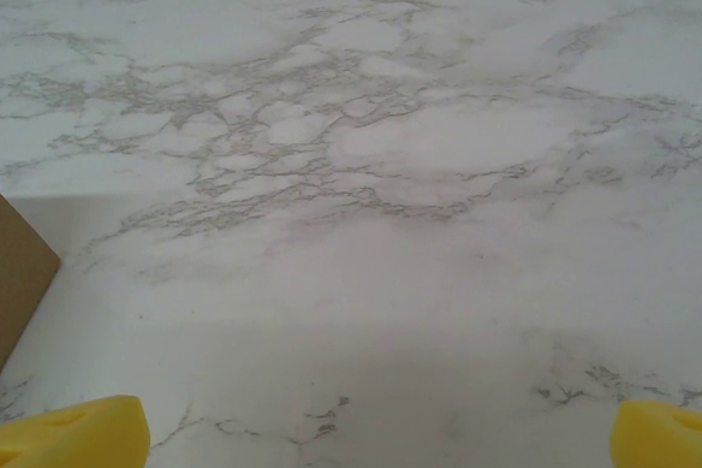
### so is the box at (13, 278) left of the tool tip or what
Yep

